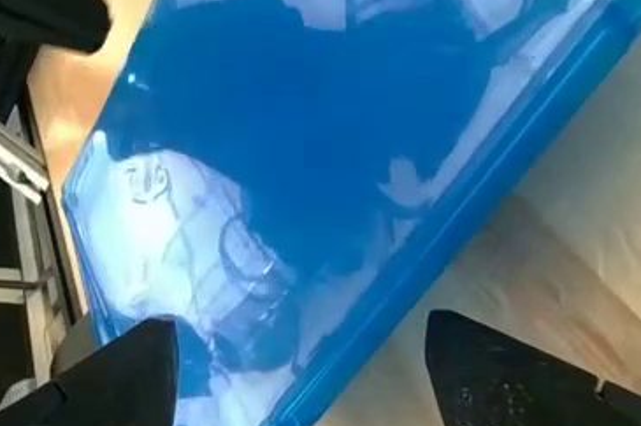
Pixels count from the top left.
I need to center on the case near x=366, y=32. Shift left or right? Answer: right
In its own camera frame, must the tool tip rise or drop to point straight at the case near x=366, y=32? Answer: up
what's the forward distance to the case near x=366, y=32 from the fingertips along the approach axis Answer: 1.1 inches
